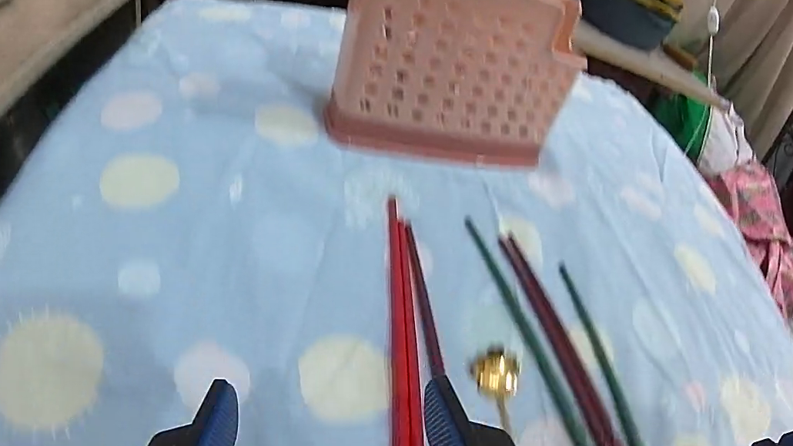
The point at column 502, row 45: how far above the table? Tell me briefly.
Measured up from the table, the point at column 502, row 45 is at 99 millimeters.
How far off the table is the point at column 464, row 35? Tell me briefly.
The point at column 464, row 35 is 99 millimeters above the table.
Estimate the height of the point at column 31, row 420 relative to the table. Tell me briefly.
Measured up from the table, the point at column 31, row 420 is at 0 millimeters.
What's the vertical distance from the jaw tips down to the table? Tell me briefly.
The fingertips are 78 millimeters off the table.
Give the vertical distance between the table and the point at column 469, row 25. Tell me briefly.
Measured up from the table, the point at column 469, row 25 is at 107 millimeters.
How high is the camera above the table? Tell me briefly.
The lens's height over the table is 198 millimeters.
